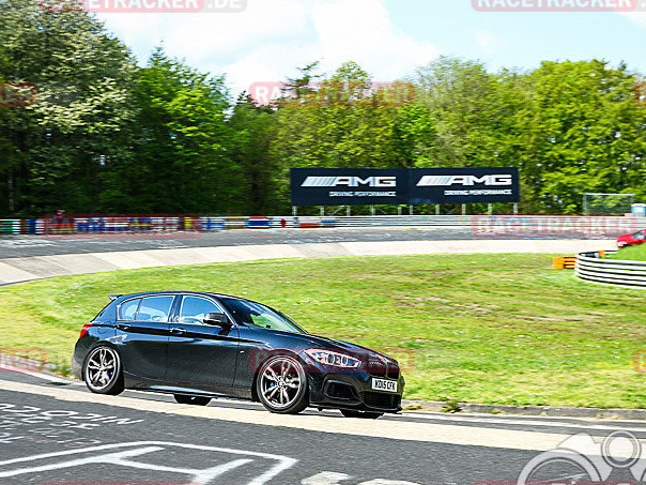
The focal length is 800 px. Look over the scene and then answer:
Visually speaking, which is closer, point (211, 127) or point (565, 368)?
point (565, 368)

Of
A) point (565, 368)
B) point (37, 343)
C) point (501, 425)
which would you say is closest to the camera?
point (501, 425)

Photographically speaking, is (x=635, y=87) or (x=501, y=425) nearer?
(x=501, y=425)

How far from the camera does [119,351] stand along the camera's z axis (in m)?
10.9

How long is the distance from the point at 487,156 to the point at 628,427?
68.9 m

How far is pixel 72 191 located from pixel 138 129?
8.50 meters

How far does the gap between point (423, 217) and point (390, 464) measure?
5279cm

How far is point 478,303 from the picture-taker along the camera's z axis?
2246cm

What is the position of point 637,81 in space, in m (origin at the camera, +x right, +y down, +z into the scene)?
(29.05, -14.80, 72.57)

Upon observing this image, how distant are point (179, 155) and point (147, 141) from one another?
9.65ft

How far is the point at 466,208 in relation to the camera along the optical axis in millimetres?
69774

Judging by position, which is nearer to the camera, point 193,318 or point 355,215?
point 193,318

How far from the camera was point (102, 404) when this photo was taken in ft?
33.4

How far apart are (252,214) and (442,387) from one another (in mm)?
63837

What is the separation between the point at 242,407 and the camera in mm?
10267

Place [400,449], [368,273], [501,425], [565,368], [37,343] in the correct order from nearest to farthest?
[400,449], [501,425], [565,368], [37,343], [368,273]

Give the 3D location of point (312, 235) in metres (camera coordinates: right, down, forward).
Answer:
(-0.64, -0.48, 51.11)

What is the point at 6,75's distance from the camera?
2353 inches

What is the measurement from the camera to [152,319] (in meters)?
10.8

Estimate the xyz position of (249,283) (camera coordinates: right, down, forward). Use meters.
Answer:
(-2.51, 1.40, 27.50)

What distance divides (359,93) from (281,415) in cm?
7089

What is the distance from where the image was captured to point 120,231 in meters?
52.7

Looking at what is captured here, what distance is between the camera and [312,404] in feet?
30.5
